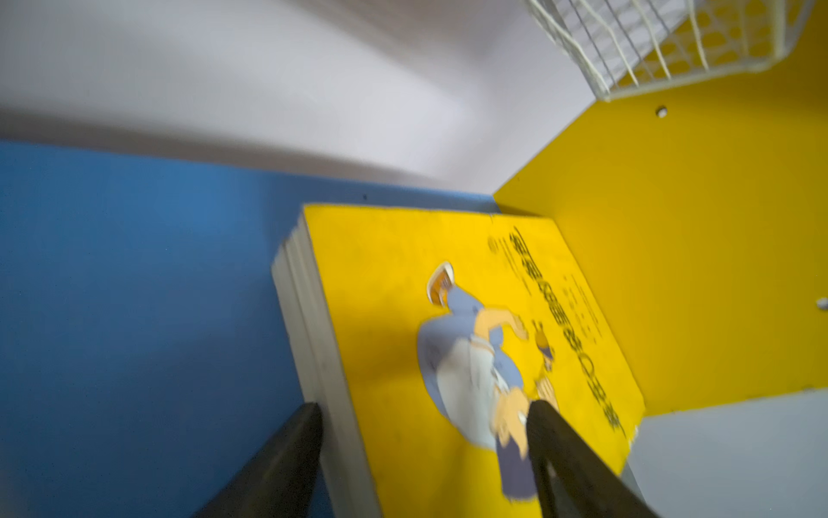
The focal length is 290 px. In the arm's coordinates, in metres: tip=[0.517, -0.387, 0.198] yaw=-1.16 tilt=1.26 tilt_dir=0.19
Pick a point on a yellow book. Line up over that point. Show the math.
Yellow book: pixel (444, 319)
Going straight down, the gripper lands at: (417, 423)
Gap right in the picture: about 0.008 m
Gap up in the picture: about 0.034 m
Picture right, in the arm's axes = (cos(yaw), sin(yaw)) = (cos(-1.16), sin(-1.16)) = (0.399, -0.917)
Picture up, in the arm's axes = (-sin(yaw), cos(yaw)) = (0.917, 0.399)
Move = gap right * picture right + gap up * picture up = 0.008 * (0.399, -0.917) + 0.034 * (0.917, 0.399) = (0.034, 0.006) m
Goal = tip + move = (0.517, -0.387) + (0.034, 0.006) = (0.551, -0.381) m
Length of the move = sqrt(0.034^2 + 0.006^2) = 0.035 m
Lined up already (within 0.02 m)? 0.035 >= 0.02, so no
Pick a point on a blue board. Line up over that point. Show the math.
Blue board: pixel (151, 383)
Going straight down, the gripper lands at: (417, 423)
Gap right in the picture: about -0.073 m
Gap up in the picture: about 0.007 m
Picture right, in the arm's axes = (cos(yaw), sin(yaw)) = (cos(-1.16), sin(-1.16)) = (0.399, -0.917)
Picture up, in the arm's axes = (-sin(yaw), cos(yaw)) = (0.917, 0.399)
Move = gap right * picture right + gap up * picture up = -0.073 * (0.399, -0.917) + 0.007 * (0.917, 0.399) = (-0.023, 0.070) m
Goal = tip + move = (0.517, -0.387) + (-0.023, 0.070) = (0.494, -0.317) m
Length of the move = sqrt((-0.023)^2 + 0.070^2) = 0.074 m
Lined up already (within 0.02 m)? 0.074 >= 0.02, so no
